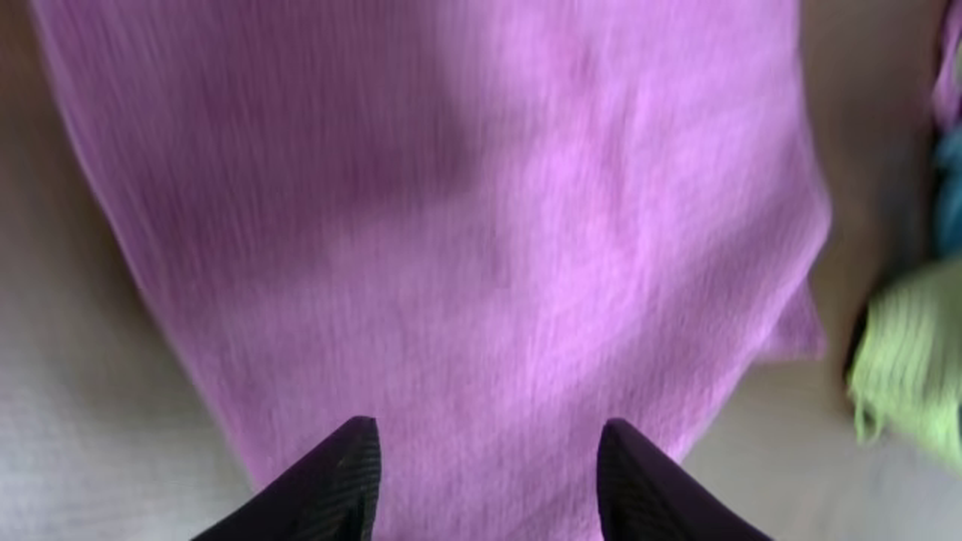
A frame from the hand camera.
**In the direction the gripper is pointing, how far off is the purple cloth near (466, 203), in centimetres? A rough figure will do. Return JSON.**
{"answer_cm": 8}

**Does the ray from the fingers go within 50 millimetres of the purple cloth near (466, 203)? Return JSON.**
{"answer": true}

